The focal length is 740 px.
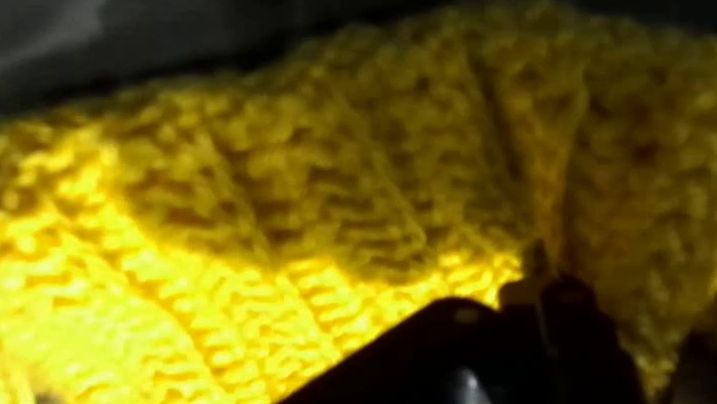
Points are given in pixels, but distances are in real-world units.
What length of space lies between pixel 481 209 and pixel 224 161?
0.049 metres

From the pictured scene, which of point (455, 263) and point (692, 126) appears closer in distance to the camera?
point (692, 126)

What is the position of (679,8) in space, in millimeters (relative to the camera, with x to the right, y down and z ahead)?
(62, -38, 137)

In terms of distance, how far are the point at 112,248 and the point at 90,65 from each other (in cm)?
3.4

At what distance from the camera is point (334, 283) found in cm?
15.0

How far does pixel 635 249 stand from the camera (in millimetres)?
126

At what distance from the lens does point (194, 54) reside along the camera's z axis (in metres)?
0.136

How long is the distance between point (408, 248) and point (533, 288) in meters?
0.026

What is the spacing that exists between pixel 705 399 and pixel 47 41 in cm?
12.0

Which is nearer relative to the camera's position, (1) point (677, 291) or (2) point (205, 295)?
(1) point (677, 291)

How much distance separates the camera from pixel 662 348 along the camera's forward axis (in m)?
0.124

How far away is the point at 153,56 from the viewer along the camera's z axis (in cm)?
13.5

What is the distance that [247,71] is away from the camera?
140 millimetres

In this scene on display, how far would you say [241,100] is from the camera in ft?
0.445

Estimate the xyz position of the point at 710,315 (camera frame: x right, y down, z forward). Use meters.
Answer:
(0.059, 0.019, 0.117)

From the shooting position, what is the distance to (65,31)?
0.429ft

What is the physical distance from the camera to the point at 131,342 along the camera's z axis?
0.518 ft

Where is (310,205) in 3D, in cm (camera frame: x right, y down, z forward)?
(-0.9, 0.1, 14.2)
